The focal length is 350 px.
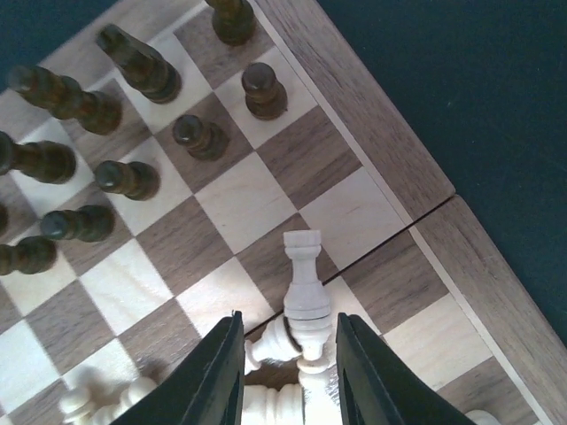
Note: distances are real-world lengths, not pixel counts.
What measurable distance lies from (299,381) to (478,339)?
7.0 centimetres

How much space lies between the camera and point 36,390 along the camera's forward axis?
0.480 feet

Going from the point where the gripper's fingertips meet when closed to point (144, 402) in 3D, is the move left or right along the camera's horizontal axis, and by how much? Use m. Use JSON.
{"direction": "left", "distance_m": 0.024}

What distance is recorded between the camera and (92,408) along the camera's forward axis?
137mm

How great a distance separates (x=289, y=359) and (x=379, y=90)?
0.107m

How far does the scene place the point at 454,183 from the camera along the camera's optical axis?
0.509 ft

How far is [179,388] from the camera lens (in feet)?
0.187

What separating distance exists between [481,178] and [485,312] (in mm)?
60

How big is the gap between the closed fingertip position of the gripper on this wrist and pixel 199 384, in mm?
41

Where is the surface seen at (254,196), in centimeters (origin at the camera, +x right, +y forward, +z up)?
(-1.0, 13.8, 0.7)

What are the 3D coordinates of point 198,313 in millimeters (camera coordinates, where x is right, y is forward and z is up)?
(-33, 140, -41)

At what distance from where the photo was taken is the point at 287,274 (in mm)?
137

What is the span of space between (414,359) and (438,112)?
0.350ft

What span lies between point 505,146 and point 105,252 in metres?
0.179

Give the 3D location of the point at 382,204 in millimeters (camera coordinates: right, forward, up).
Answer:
(39, 133, 3)

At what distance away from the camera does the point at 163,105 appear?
0.462ft

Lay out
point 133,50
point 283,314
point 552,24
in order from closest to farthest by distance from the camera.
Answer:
1. point 133,50
2. point 283,314
3. point 552,24

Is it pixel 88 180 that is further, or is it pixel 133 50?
pixel 88 180

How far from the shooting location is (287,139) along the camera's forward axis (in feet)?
0.447

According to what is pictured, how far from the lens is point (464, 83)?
154 millimetres

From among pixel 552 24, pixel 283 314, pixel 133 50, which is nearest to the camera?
pixel 133 50

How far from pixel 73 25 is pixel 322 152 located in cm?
14.1

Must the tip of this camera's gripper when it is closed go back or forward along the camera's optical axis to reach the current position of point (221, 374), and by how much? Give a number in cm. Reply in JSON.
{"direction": "back", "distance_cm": 2.7}

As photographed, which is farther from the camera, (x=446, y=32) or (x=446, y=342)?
(x=446, y=32)

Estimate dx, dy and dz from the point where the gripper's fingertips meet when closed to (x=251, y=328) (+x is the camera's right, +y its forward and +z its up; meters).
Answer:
(-0.014, 0.043, -0.012)

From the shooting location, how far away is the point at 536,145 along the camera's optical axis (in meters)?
0.152
